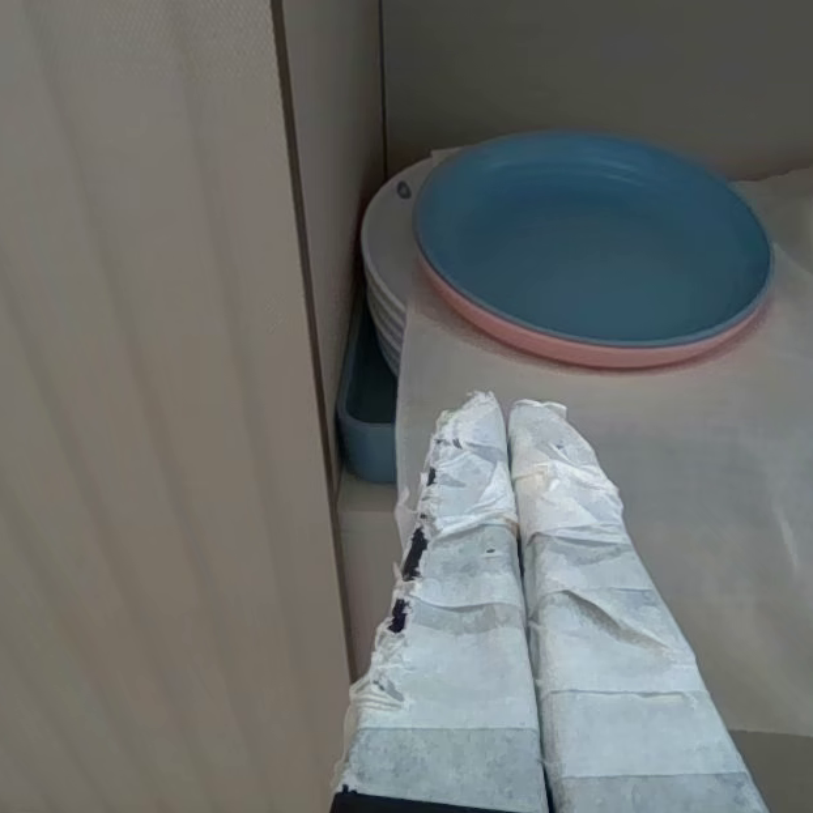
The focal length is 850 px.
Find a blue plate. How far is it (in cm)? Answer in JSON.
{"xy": [586, 233], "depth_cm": 48.2}
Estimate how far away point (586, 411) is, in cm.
39.8
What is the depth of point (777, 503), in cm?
40.7
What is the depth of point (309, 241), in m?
0.31
